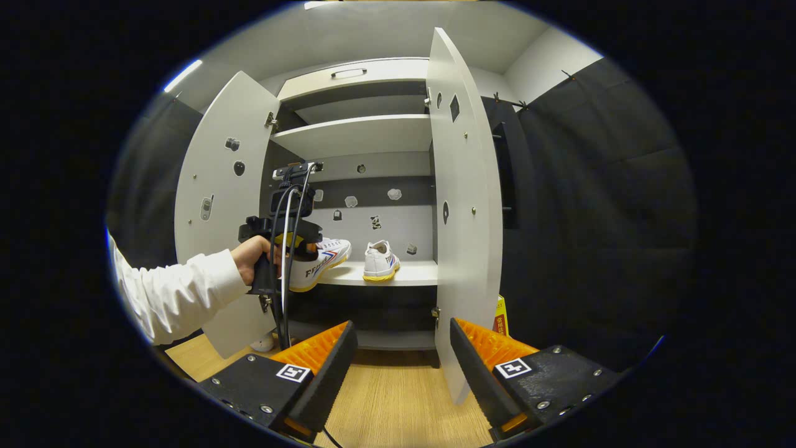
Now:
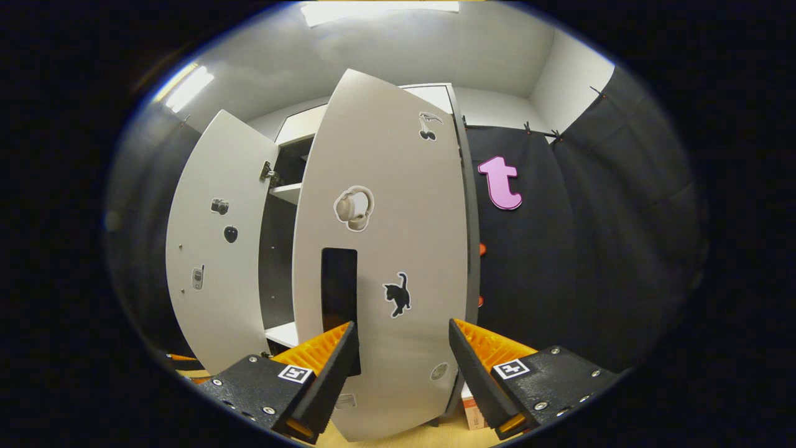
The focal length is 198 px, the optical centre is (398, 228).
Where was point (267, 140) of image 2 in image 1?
[271, 96]
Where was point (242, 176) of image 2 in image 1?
[251, 122]
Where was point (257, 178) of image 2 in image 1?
[263, 124]
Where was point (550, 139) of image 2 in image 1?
[516, 108]
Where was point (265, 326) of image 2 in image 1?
hidden
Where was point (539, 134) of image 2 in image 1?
[507, 103]
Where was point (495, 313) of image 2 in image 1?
hidden
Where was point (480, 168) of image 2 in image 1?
hidden
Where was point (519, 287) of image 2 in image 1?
hidden
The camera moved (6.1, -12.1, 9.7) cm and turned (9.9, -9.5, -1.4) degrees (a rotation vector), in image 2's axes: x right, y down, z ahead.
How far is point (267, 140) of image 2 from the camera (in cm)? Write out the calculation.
Match in image 1: (271, 96)
Lens distortion: too large to triangulate
Estimated depth: about 41.3 cm
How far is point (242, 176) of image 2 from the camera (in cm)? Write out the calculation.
Match in image 1: (251, 122)
Lens distortion: too large to triangulate
Estimated depth: about 35.0 cm
